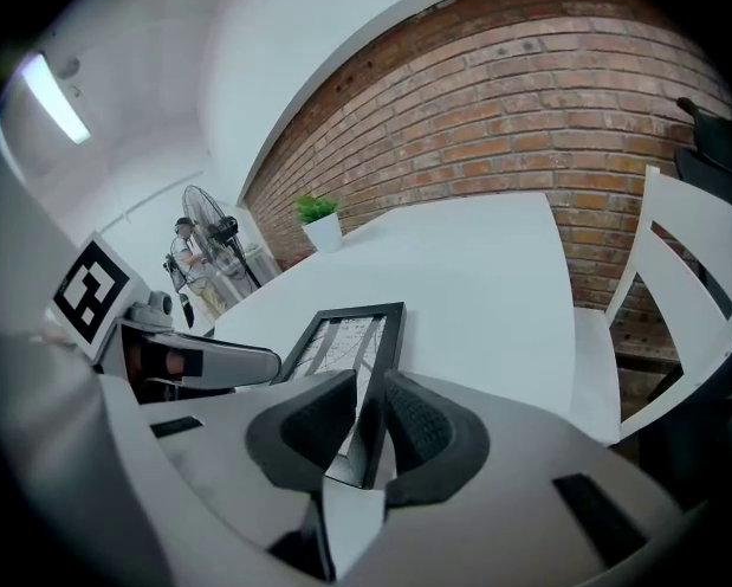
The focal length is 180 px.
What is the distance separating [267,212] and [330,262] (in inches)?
70.50

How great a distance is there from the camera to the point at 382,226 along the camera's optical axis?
1.749 ft

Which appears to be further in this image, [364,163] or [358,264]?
[364,163]

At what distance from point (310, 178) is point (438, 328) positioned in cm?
119.8

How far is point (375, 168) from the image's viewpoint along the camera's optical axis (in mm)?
686

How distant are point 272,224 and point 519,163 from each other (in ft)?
6.88

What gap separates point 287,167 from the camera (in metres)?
1.05

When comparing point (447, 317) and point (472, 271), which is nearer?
point (447, 317)

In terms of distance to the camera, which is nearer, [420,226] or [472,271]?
[472,271]

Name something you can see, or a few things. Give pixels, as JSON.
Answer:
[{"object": "brick wall", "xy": [524, 116]}]

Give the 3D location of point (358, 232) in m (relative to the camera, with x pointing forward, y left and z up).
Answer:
(0.576, 0.024, 0.203)

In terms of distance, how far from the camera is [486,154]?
0.40 meters

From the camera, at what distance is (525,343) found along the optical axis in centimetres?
10.4

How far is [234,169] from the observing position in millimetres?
1346

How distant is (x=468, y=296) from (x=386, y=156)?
2.376ft

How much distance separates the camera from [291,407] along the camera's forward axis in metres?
0.06

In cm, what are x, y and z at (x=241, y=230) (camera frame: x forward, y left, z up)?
(216.7, 176.2, 87.7)

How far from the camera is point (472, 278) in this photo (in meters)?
0.18
